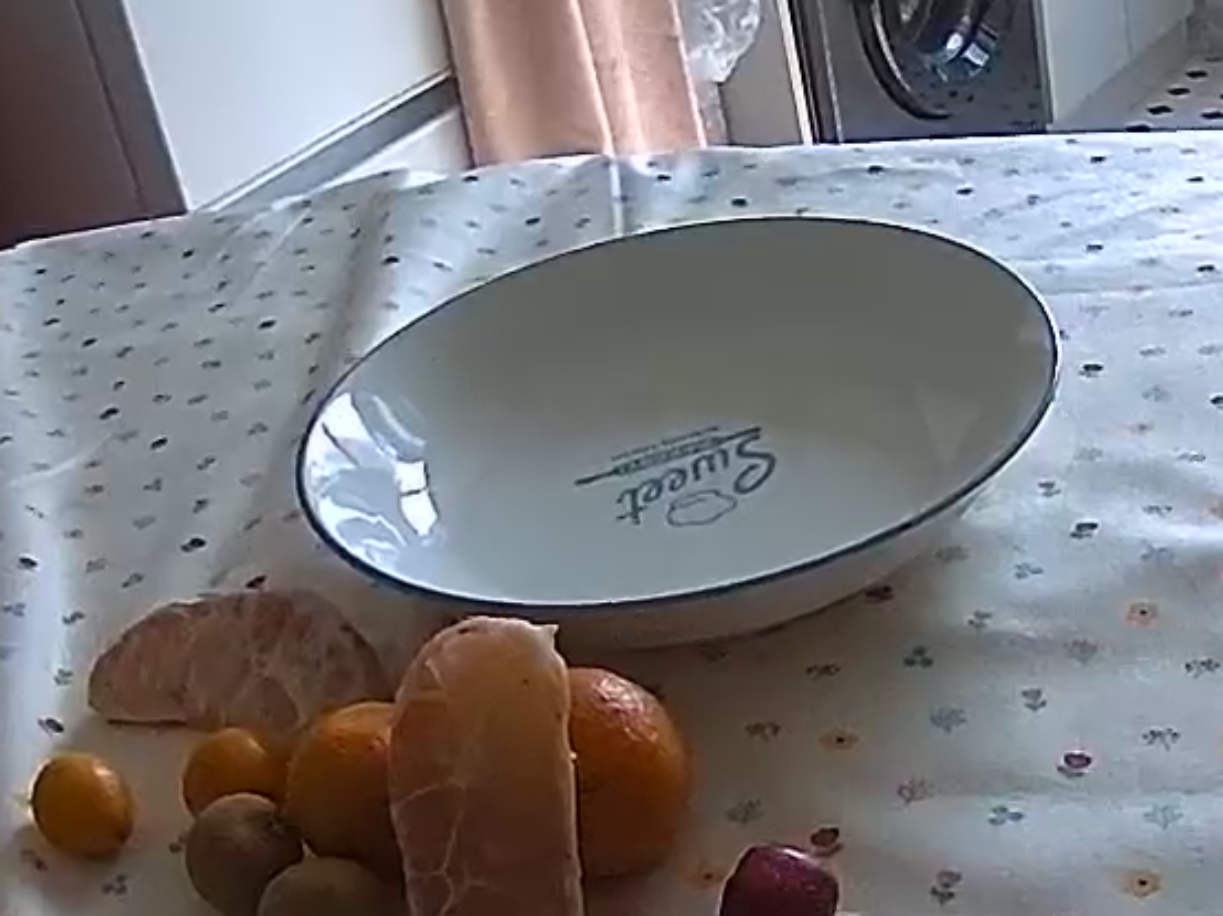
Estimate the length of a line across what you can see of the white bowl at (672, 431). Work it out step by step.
Actual span ≈ 19.9 cm
Edge pixels: (301, 498), (1056, 372)
Apparent span = √((1056 - 301)² + (498 - 372)²) = 765 px
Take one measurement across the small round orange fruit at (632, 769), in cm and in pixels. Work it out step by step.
Actual span ≈ 4.0 cm
Edge pixels: (625, 678), (641, 872)
Apparent span = √((641 - 625)² + (872 - 678)²) = 195 px
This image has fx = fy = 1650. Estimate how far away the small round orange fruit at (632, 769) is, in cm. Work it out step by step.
Depth = focal length · actual span / apparent span = 1650 · 4.0 / 195 = 33.8 cm
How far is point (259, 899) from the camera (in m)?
0.344
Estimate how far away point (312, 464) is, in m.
0.439
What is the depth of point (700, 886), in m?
0.338
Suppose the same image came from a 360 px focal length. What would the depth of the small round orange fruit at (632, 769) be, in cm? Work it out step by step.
Depth = focal length · actual span / apparent span = 360 · 4.0 / 195 = 7.4 cm
